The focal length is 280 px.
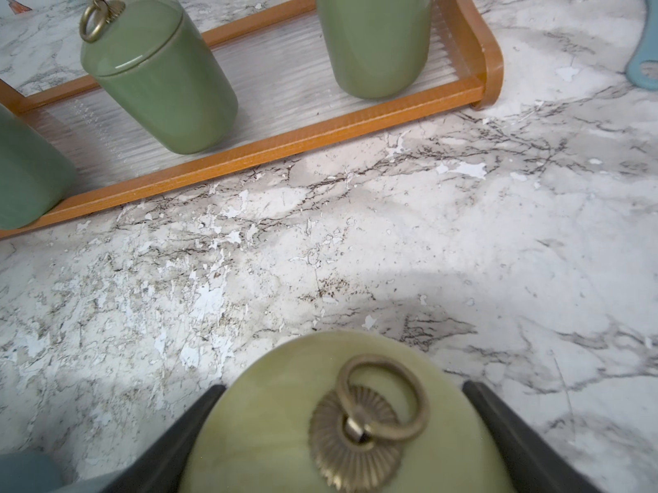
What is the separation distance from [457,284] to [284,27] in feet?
0.980

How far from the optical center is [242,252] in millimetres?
210

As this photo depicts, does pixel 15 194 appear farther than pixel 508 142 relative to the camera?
Yes

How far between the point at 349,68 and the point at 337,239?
0.111 m

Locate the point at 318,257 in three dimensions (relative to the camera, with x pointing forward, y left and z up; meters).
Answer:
(0.192, 0.006, -0.007)

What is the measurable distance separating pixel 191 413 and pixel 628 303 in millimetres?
205

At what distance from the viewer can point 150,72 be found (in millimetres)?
174

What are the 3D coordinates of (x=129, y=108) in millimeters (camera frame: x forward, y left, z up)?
(194, 136, 88)

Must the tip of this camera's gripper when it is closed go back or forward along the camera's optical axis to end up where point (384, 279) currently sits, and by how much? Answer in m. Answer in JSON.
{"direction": "forward", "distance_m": 0.080}

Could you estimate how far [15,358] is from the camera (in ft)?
0.735

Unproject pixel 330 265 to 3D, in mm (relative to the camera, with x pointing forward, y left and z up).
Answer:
(188, -2, -12)

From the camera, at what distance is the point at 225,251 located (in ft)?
0.700

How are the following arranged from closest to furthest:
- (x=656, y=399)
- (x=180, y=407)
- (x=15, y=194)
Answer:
1. (x=656, y=399)
2. (x=180, y=407)
3. (x=15, y=194)

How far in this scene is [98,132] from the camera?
299mm

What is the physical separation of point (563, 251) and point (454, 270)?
0.061 meters

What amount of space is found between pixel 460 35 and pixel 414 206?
0.125 m

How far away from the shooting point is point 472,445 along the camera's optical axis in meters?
0.062

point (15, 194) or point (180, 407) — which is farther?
point (15, 194)

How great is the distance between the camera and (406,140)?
0.690ft

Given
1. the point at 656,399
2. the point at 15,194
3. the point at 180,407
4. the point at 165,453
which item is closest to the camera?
the point at 165,453

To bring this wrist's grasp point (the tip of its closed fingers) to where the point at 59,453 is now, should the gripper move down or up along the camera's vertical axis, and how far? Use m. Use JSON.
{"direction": "down", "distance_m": 0.074}

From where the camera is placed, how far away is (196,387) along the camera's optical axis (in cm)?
17.9

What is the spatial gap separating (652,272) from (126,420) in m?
0.318

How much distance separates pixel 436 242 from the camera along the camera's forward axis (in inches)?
6.91

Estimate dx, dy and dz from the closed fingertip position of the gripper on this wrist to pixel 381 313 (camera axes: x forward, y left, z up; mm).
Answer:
(72, -28, 12)

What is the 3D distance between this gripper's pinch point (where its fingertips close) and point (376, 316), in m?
0.077

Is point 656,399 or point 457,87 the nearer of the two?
point 656,399
